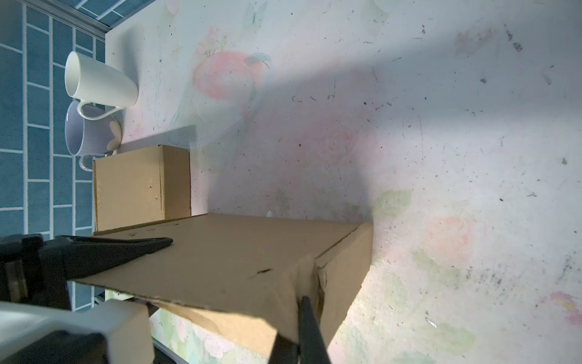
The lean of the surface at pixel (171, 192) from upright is 5 deg.
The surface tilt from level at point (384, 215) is 0 deg.
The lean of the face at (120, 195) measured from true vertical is 89 deg.
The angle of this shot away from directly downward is 29 deg.
